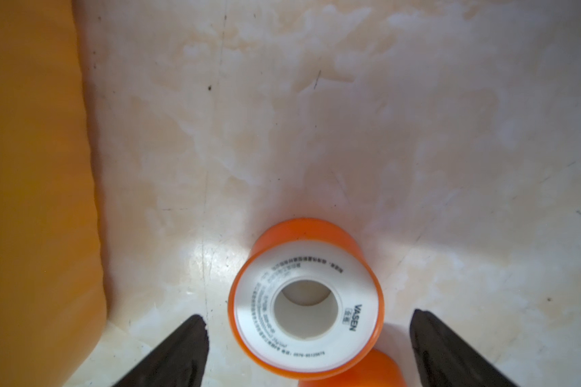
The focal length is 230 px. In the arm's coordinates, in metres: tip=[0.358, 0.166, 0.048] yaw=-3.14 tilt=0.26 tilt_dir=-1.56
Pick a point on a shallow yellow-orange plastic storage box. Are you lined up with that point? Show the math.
Shallow yellow-orange plastic storage box: at (47, 273)
Spot straight below the gripper: (312, 277)
Gap right in the image ≈ -0.107 m
Gap up in the image ≈ 0.021 m
Image right, in the arm's axes = (cos(yaw), sin(yaw)) = (cos(-3.14), sin(-3.14)) = (-1.000, -0.002)
Image up, in the arm's axes = (-sin(yaw), cos(yaw)) = (0.002, -1.000)
Move = gap right · image right + gap up · image up = -0.107 · (-1.000, -0.002) + 0.021 · (0.002, -1.000) = (0.107, -0.021) m
New position = tip + move = (0.358, 0.166) + (0.107, -0.021) = (0.465, 0.145) m
Distance to move = √(0.107² + (-0.021)²) = 0.109 m
Lined up (within 0.02 m)? 0.109 ≥ 0.02, so no
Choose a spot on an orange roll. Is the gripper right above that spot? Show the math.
Orange roll: at (305, 302)
Spot straight below the gripper: (312, 277)
Gap right in the image ≈ -0.004 m
Gap up in the image ≈ -0.015 m
Image right, in the arm's axes = (cos(yaw), sin(yaw)) = (cos(-3.14), sin(-3.14)) = (-1.000, -0.002)
Image up, in the arm's axes = (-sin(yaw), cos(yaw)) = (0.002, -1.000)
Move = gap right · image right + gap up · image up = -0.004 · (-1.000, -0.002) + (-0.015) · (0.002, -1.000) = (0.004, 0.015) m
New position = tip + move = (0.358, 0.166) + (0.004, 0.015) = (0.362, 0.181) m
Distance to move = √(0.004² + 0.015²) = 0.016 m
Lined up (within 0.02 m)? 0.016 < 0.02, so yes
